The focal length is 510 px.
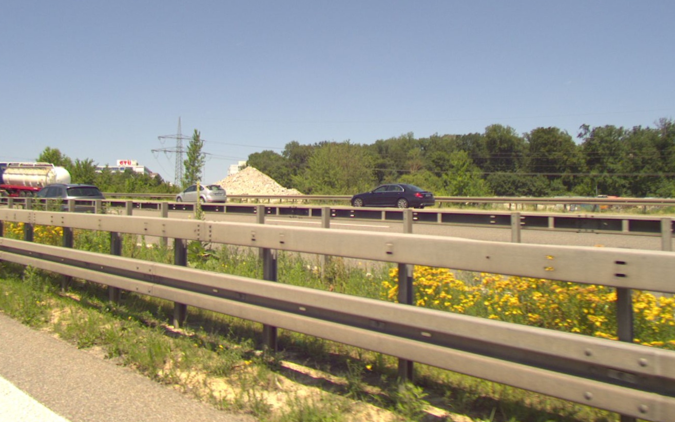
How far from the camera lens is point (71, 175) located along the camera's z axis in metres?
35.9

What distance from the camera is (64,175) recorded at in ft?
117

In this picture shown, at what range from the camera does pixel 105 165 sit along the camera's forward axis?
70.0 m

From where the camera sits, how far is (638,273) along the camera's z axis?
8.37ft

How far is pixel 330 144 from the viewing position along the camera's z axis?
232ft

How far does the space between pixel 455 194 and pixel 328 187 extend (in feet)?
130

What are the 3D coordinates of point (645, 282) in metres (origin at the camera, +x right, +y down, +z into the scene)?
(1.46, 0.32, 2.56)

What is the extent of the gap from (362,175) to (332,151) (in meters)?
7.28

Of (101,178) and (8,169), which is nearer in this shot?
(8,169)

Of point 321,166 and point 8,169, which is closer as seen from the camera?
point 8,169

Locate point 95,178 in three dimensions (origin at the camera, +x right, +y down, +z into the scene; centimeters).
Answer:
(-3418, -449, 7007)

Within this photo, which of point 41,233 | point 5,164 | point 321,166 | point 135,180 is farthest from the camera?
point 321,166

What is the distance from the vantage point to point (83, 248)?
10.8 metres

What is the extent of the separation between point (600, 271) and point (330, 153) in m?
67.1

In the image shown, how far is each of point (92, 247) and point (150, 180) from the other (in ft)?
178

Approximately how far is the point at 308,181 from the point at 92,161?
3316 centimetres

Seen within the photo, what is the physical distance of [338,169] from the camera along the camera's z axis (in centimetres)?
6756

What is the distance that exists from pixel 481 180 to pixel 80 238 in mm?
45206

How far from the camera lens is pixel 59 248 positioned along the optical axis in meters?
10.8

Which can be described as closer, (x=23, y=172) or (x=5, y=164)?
(x=23, y=172)

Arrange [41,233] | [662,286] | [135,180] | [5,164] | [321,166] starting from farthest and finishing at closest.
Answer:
[321,166]
[135,180]
[5,164]
[41,233]
[662,286]

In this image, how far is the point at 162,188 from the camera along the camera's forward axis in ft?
191

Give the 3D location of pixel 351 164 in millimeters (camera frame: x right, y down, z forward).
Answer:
(1890, -6239, 69386)
